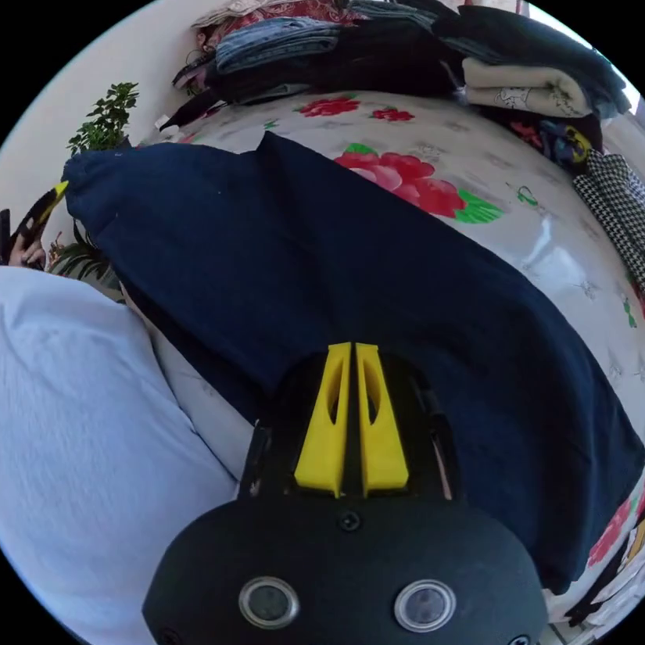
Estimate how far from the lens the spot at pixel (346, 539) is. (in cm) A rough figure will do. Around 3 cm.
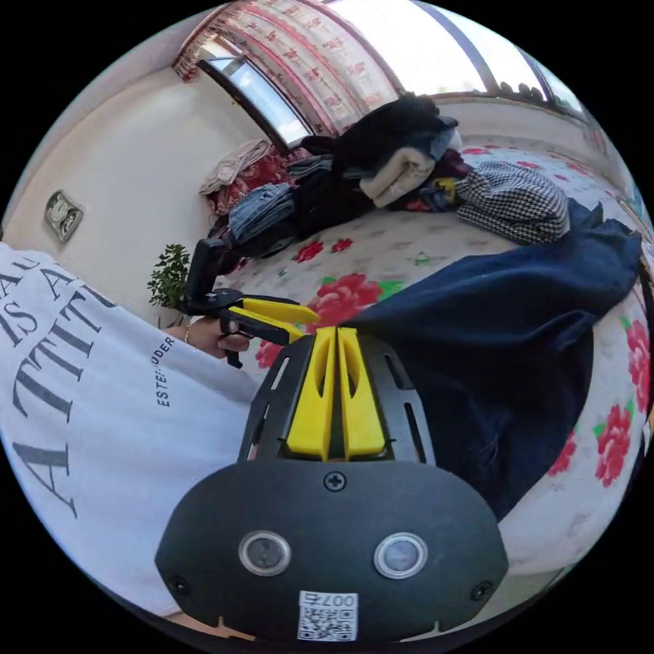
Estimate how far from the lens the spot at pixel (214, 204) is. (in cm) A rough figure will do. Around 118 cm.
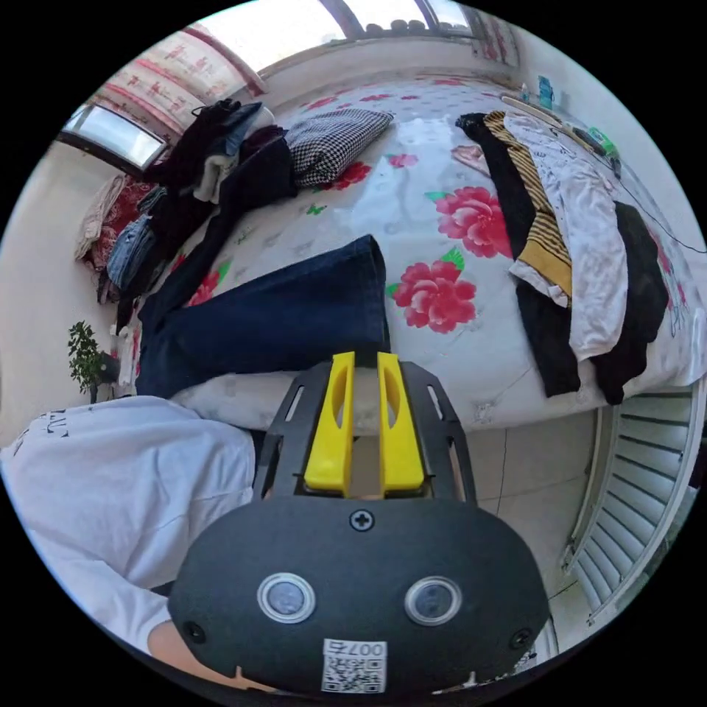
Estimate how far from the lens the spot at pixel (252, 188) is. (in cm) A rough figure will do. Around 40 cm.
